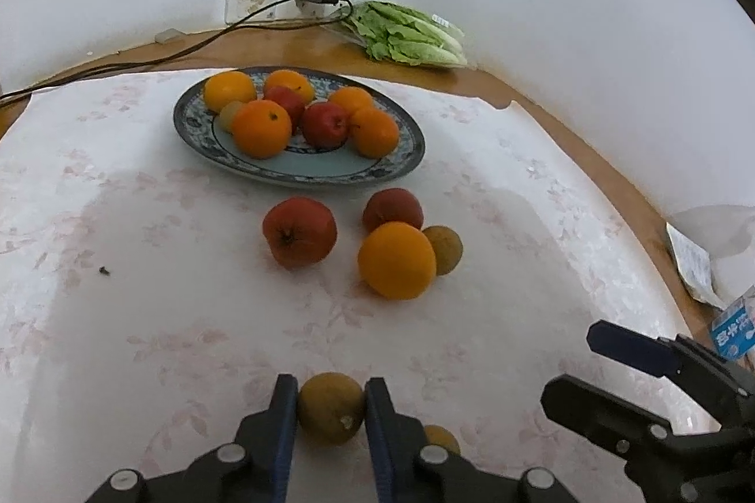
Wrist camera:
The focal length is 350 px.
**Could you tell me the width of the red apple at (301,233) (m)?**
0.030

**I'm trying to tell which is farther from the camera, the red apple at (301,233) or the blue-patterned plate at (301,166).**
blue-patterned plate

